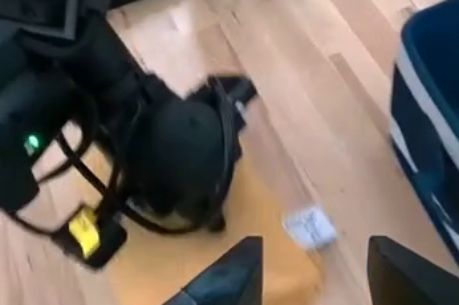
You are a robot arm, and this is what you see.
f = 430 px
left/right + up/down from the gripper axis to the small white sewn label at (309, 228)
1.6 centimetres right and 11.7 centimetres down

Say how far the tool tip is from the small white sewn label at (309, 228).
27.6 centimetres

